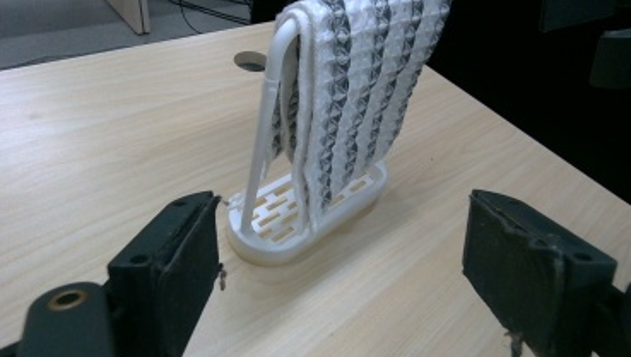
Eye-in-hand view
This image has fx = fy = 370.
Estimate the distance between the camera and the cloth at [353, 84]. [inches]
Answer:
7.9
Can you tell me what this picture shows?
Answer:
A patterned cloth hangs over a small white stand on a light wooden table, with two dark gripper fingers in the foreground.
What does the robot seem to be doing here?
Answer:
It seems to be reaching towards the stand with the hanging cloth, perhaps to handle one of them.
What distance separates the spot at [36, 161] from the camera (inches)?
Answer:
12.2
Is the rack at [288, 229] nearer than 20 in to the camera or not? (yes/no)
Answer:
yes
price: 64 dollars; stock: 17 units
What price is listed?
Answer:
64 dollars
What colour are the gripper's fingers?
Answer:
The gripper's fingers are black.
